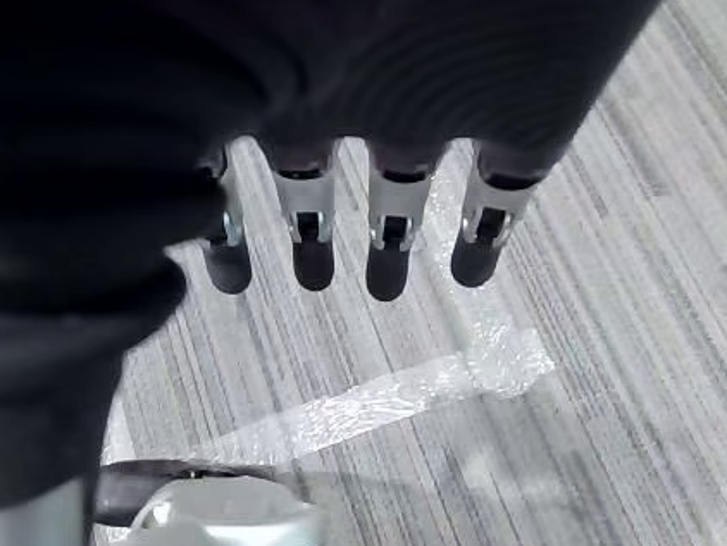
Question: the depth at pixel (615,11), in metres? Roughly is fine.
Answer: 0.07 m

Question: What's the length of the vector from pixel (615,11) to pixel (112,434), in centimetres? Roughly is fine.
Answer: 74 cm

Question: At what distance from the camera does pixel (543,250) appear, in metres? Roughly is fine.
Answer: 0.65 m

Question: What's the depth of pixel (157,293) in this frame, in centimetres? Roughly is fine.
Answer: 7 cm

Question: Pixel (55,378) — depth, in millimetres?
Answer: 59 mm

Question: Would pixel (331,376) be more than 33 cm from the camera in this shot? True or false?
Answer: true

